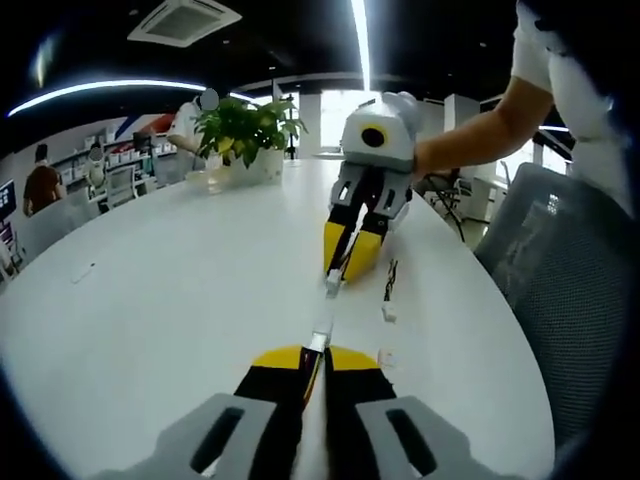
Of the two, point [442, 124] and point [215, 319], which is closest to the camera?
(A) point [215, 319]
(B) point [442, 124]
(A) point [215, 319]
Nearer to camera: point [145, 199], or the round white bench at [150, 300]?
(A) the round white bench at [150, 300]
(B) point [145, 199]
(A) the round white bench at [150, 300]
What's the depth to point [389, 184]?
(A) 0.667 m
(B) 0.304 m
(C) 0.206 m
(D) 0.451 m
(C) 0.206 m
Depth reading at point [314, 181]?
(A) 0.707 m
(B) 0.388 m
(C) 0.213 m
(A) 0.707 m
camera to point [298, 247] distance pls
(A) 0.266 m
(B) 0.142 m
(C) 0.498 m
(A) 0.266 m
